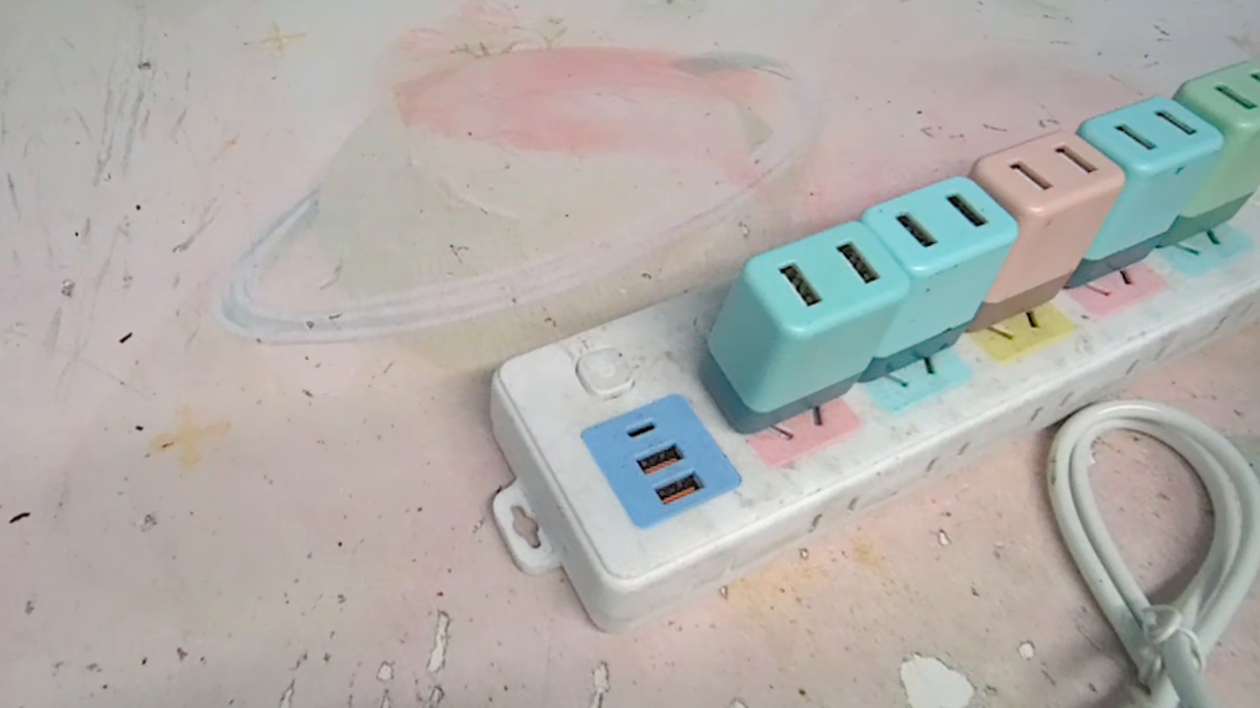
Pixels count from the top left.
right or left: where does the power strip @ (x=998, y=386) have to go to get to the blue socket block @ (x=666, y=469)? left
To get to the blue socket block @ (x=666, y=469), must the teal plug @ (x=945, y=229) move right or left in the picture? left
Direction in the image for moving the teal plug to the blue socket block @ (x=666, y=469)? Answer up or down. down
